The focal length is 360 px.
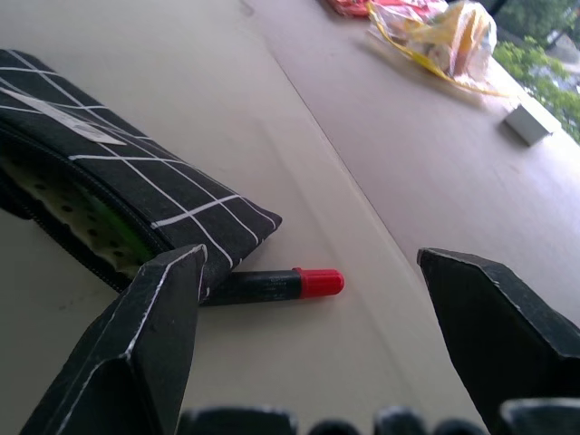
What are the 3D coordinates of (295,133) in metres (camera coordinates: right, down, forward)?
(0.008, -0.069, 0.293)

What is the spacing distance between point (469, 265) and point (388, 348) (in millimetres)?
156

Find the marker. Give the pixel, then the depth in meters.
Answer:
(273,285), 0.197 meters

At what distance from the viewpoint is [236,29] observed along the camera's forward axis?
1.114ft

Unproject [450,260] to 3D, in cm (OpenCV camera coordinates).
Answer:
(4.0, 1.0, 8.6)

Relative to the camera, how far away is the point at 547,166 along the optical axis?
42.3 centimetres

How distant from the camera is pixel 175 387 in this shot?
0.236ft

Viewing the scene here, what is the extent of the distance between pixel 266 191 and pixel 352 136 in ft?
0.368

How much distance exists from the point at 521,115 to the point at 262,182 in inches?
14.04

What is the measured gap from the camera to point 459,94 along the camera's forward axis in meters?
0.427

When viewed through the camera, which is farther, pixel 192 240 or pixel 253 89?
pixel 253 89

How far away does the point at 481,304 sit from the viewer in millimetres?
73

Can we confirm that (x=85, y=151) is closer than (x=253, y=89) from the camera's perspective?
Yes

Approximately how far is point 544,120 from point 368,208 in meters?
0.305

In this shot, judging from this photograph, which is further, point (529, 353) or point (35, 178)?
point (35, 178)

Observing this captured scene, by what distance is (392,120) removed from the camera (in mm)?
353

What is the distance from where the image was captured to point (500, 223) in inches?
12.81

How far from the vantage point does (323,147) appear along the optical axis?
0.296 metres
